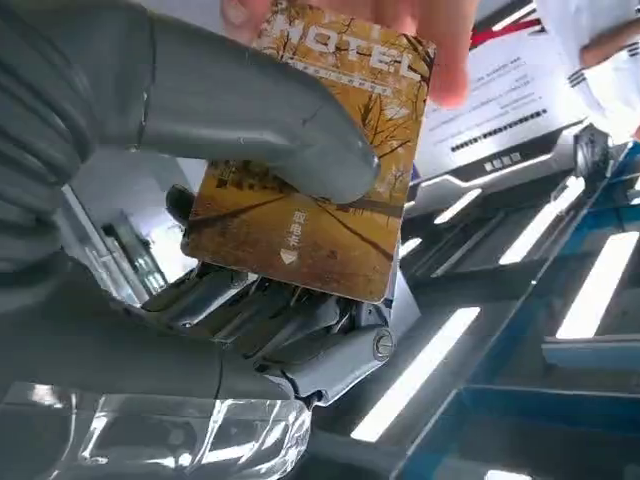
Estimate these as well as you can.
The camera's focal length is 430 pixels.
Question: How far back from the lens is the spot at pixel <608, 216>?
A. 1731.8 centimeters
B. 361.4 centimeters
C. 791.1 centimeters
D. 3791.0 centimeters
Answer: B. 361.4 centimeters

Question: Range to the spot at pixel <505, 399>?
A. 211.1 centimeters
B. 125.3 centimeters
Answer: A. 211.1 centimeters

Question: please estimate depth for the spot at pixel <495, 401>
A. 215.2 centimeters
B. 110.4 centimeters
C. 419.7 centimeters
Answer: A. 215.2 centimeters

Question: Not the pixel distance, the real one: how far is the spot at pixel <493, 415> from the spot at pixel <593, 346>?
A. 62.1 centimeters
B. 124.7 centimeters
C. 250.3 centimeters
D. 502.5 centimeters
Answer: A. 62.1 centimeters

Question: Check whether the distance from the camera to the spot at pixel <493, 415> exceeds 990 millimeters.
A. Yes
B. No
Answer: A. Yes

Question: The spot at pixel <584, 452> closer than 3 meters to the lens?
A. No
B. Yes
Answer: B. Yes

